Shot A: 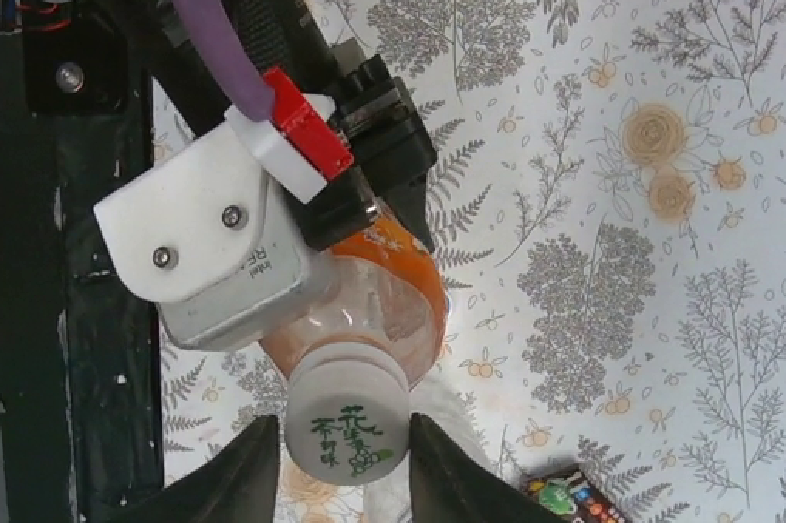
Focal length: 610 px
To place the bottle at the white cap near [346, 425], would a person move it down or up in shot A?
down
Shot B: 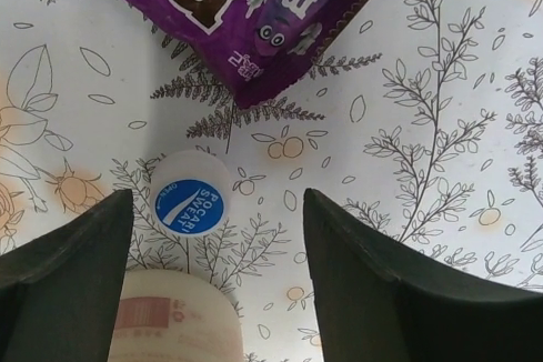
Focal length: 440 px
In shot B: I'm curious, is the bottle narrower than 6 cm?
yes
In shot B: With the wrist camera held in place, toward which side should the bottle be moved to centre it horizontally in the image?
right
